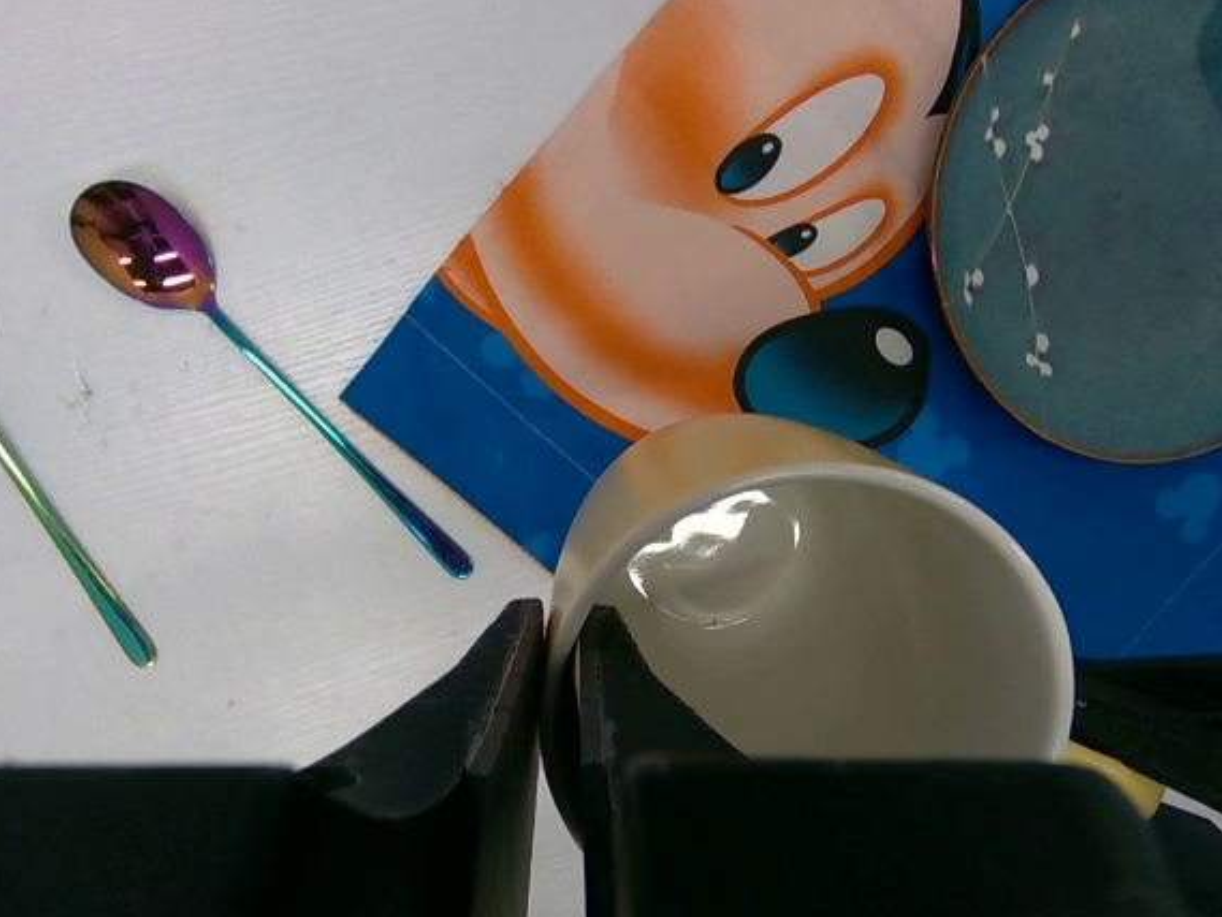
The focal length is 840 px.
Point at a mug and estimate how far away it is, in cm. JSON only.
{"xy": [817, 595], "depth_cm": 20.5}
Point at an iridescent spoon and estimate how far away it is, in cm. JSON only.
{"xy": [129, 235], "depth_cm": 30.9}
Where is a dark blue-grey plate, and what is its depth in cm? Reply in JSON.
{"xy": [1113, 198], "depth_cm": 36.9}
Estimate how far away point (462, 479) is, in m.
0.361
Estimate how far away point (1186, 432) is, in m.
0.377
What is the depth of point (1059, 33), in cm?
34.4
